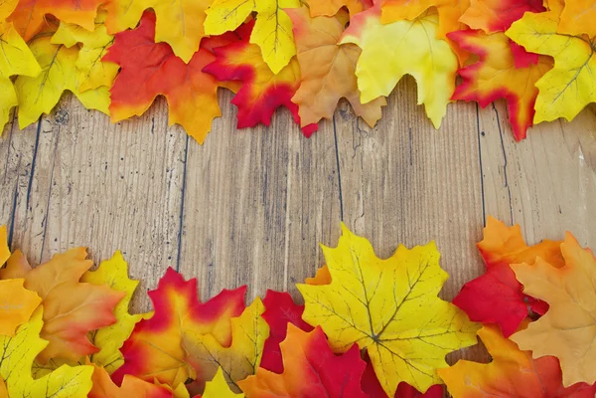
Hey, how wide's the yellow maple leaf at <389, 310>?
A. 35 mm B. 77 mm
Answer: B.
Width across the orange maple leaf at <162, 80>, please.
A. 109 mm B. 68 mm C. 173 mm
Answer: B.
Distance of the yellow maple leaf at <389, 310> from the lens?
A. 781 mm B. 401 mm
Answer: B.
